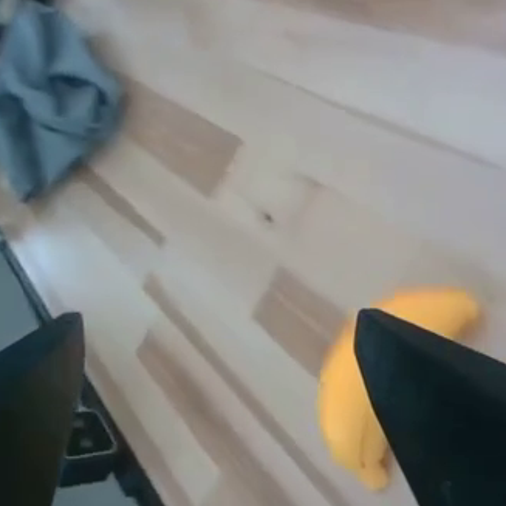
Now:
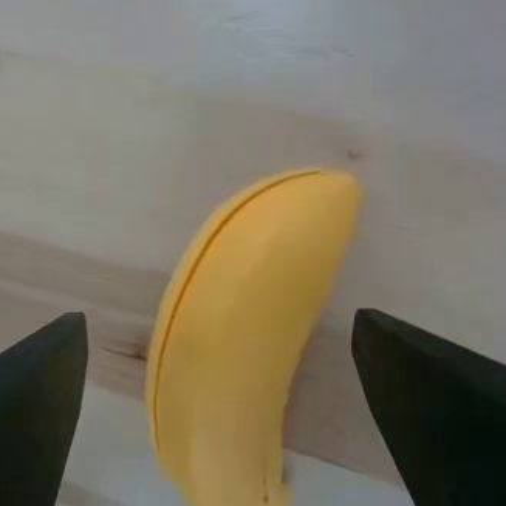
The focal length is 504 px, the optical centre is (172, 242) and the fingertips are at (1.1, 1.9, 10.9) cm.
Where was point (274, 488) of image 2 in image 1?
[365, 464]
